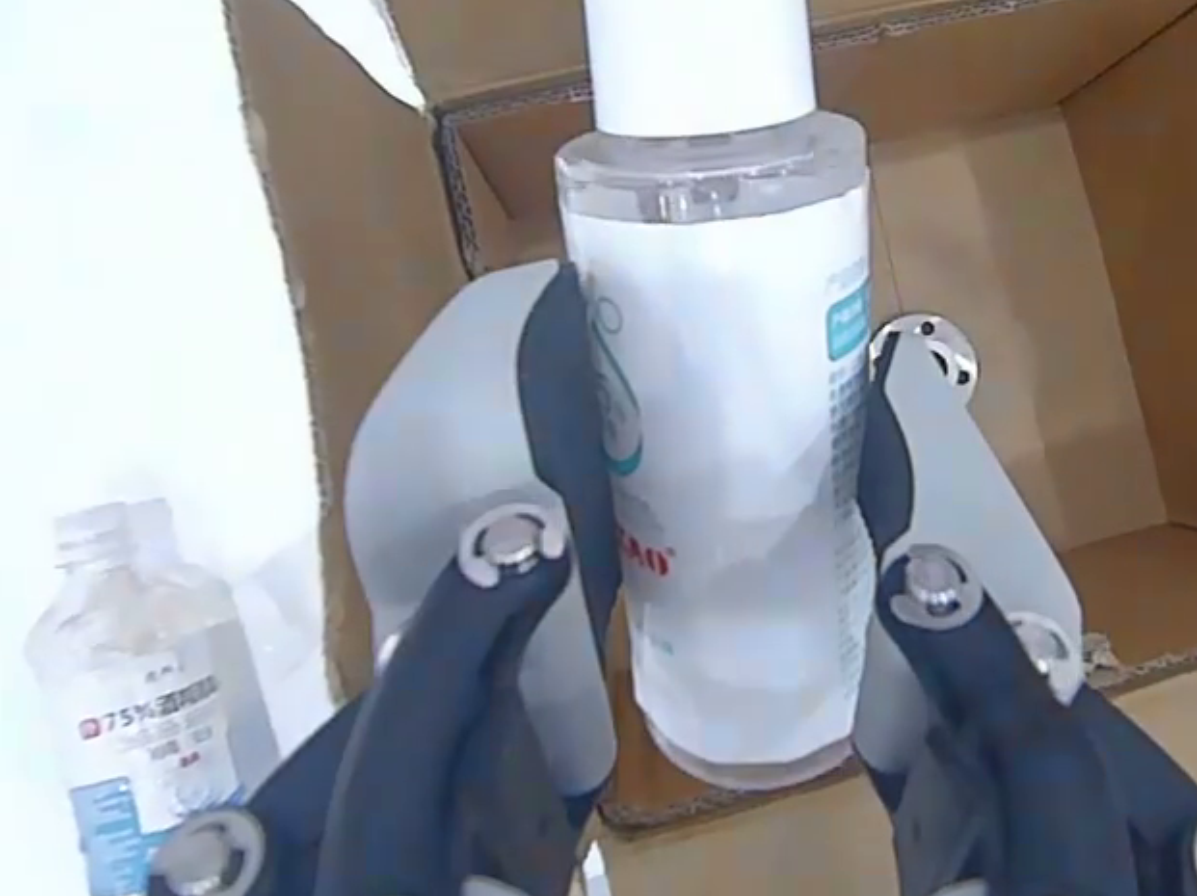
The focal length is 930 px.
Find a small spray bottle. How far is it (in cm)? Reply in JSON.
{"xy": [712, 199], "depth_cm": 10.2}
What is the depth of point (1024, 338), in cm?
46.7
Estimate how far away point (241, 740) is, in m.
0.407
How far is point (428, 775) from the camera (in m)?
0.067
